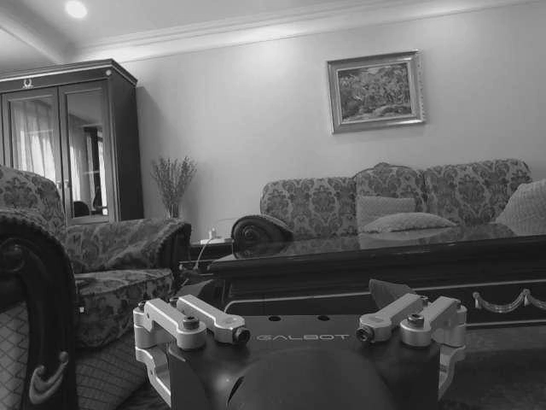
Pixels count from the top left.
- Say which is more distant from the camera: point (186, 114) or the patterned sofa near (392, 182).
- point (186, 114)
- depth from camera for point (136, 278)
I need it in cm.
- 120 cm
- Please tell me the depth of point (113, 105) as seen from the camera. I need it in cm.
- 287 cm
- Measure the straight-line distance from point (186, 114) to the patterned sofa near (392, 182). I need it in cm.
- 201 cm
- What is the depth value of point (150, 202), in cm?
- 323 cm
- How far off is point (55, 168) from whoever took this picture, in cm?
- 288 cm
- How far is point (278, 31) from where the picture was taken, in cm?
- 318 cm
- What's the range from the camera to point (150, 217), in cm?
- 320 cm
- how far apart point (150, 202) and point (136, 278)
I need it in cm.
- 216 cm
